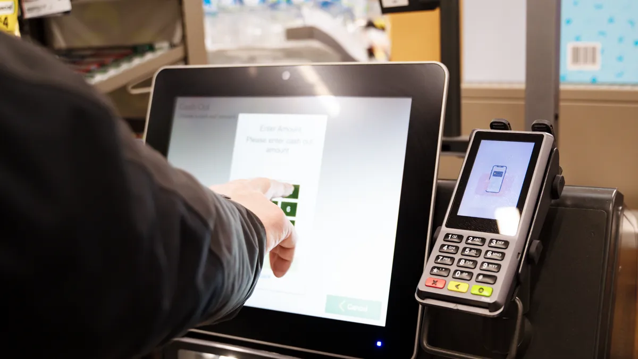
Q1. What's the depth of the card payment terminal in this frame?
A1. 83.1 centimeters

Q2. Distance from camera to pixel (416, 204): does it exceed 60 centimeters? Yes or no?
A2. yes

Q3. what is distance between the card payment terminal seen at (487, 223) and the touchscreen monitor seen at (322, 196)
A3. 19.2 centimeters

Q4. Can you measure pixel (181, 283) to pixel (416, 204)?
A4. 32.4 centimeters

Q5. Camera distance of the touchscreen monitor seen at (322, 196)?
A5. 95.0 centimeters

Q6. Depth order question: does pixel (181, 283) come after pixel (573, 160) going away from the camera? Yes or no?
A6. no

Q7. Tell me how far into the scene pixel (591, 119) sits, measured from the camera.
A7. 131.1 centimeters

